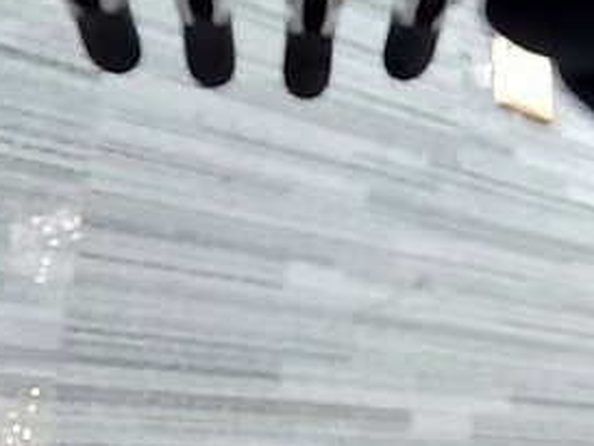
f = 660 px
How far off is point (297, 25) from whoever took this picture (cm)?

14.5 cm

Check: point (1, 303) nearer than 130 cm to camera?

Yep

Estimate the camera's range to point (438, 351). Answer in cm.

79.2 cm

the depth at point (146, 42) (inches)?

27.8 in

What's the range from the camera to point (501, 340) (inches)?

33.1 in

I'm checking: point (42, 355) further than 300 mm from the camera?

Yep

